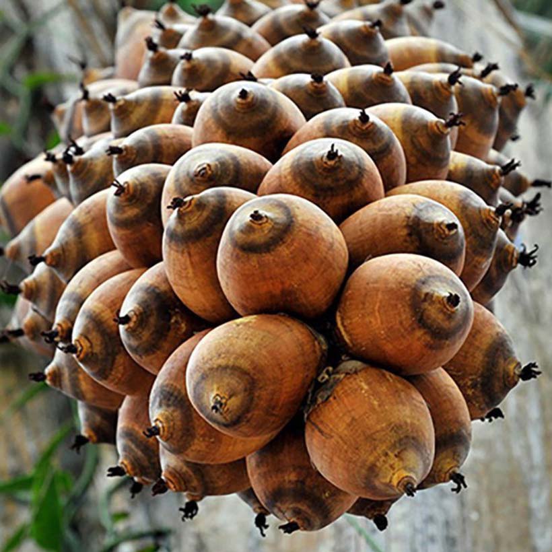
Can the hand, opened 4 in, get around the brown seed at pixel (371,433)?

yes

